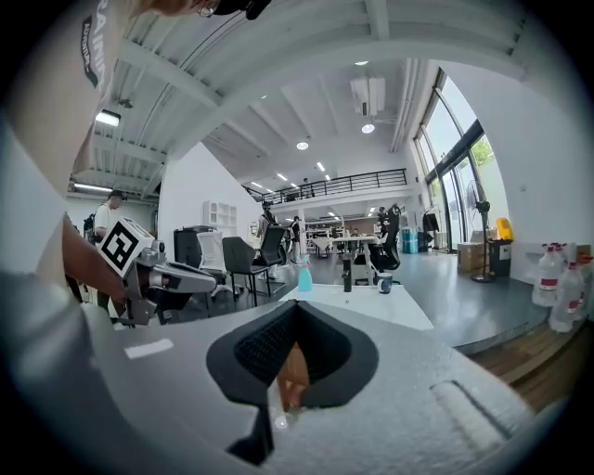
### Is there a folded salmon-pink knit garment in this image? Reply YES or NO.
NO

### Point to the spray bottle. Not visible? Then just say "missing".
column 304, row 275

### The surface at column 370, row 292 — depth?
2.1 ft from the camera.

